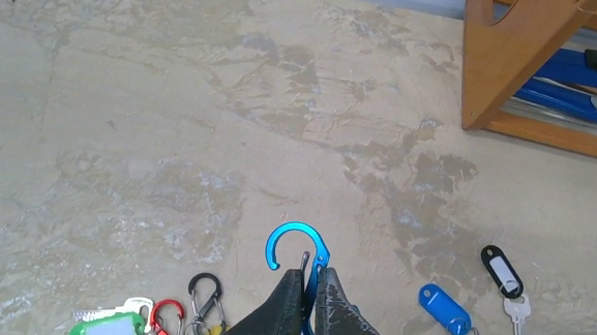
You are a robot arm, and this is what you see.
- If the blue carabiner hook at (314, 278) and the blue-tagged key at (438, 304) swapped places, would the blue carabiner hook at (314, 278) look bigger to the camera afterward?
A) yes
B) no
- B
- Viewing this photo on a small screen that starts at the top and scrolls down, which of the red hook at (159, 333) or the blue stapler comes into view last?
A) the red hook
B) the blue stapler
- A
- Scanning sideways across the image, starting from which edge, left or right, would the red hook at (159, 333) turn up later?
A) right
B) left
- A
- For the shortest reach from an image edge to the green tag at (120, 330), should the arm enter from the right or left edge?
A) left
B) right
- A
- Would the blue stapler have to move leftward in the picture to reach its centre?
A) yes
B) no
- A
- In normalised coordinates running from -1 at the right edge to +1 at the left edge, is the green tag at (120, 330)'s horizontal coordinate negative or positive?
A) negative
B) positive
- B
